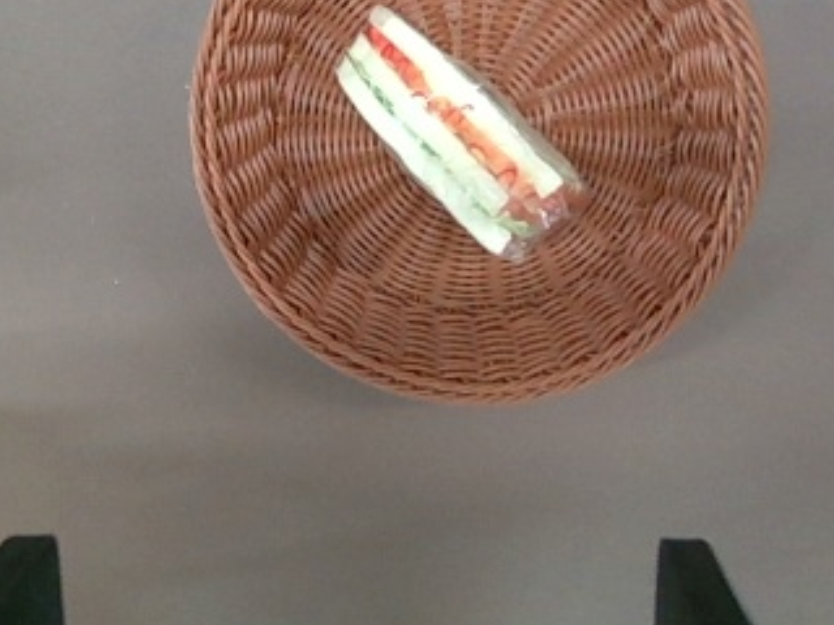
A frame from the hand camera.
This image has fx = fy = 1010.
The gap between the jaw tips and the sandwich is about 324 mm.
